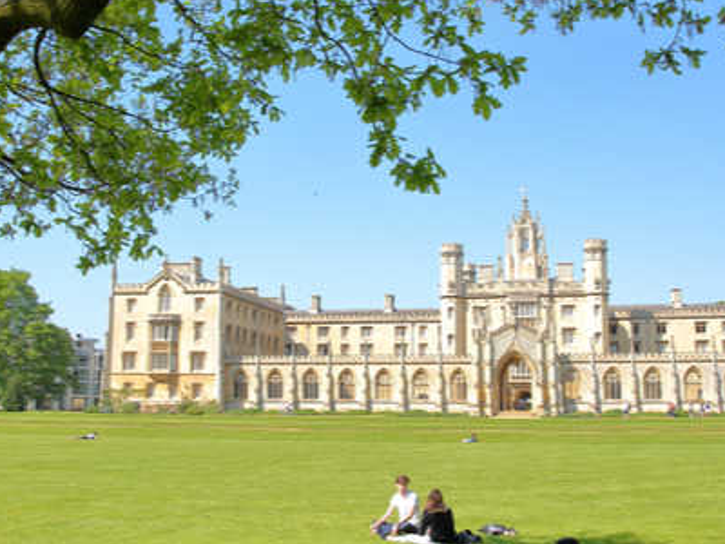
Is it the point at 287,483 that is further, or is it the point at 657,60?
the point at 287,483

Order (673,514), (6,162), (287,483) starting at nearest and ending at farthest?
1. (6,162)
2. (673,514)
3. (287,483)

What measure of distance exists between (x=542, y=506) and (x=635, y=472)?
7.37 m

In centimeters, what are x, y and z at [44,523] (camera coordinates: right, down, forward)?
(-533, 421, 1400)

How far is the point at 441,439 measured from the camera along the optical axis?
130 ft

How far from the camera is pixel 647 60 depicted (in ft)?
23.9

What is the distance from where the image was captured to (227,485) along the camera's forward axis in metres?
19.6

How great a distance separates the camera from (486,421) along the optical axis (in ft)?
197

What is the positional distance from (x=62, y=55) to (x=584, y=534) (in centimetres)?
1002

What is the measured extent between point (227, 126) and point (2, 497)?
11896mm

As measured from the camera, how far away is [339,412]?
7924 cm

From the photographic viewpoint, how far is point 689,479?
20208 millimetres

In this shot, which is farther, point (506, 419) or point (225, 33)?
point (506, 419)

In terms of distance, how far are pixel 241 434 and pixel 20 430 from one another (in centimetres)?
1315

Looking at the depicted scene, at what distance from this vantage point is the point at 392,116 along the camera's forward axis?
6853 millimetres

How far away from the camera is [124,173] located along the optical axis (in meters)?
9.29

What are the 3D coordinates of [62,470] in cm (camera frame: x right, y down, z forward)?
(-835, 552, 2325)

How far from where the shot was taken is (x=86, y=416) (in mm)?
66875

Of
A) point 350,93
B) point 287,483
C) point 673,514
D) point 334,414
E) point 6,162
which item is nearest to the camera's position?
point 350,93

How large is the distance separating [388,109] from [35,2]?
9.10 feet

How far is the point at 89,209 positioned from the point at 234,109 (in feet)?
6.69

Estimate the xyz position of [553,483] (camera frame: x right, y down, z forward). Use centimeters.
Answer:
(455, 503, 1983)

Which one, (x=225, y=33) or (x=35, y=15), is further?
(x=225, y=33)
